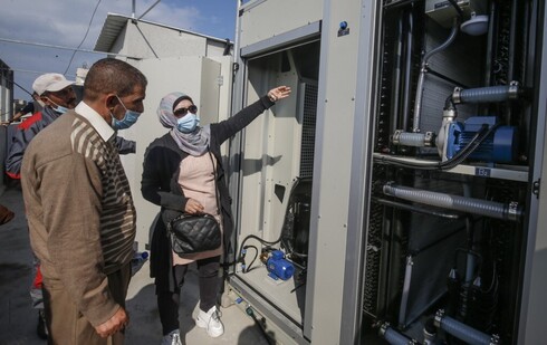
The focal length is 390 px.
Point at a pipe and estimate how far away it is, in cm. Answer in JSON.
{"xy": [456, 202], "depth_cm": 168.0}
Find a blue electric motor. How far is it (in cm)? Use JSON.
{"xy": [489, 146], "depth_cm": 161.6}
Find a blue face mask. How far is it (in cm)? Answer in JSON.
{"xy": [126, 118], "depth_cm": 168.7}
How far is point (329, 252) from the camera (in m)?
1.986
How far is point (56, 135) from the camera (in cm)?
137.1
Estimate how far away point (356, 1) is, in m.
1.826
